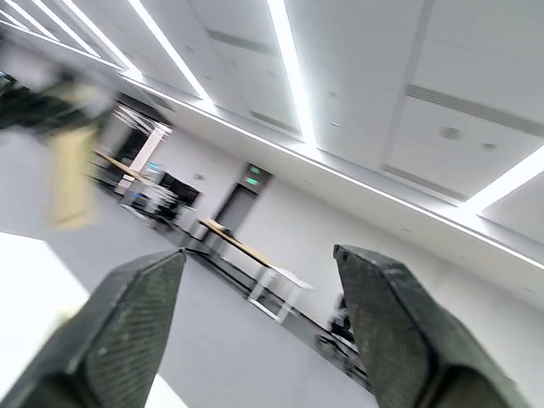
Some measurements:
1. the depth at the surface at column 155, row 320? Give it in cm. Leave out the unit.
7.3
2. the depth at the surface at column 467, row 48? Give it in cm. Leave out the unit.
153.3
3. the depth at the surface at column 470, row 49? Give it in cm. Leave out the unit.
153.4
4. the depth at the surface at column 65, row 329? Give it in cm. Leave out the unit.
5.3
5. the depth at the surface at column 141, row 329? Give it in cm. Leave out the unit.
6.5
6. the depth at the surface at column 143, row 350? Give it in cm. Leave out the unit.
6.6
